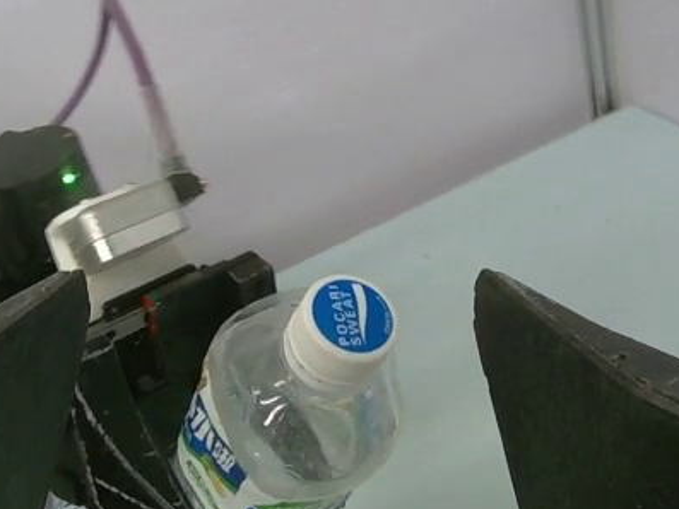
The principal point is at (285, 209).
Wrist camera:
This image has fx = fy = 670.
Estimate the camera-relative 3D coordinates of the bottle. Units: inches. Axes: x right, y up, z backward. (0.1, -2.8, -8.6)
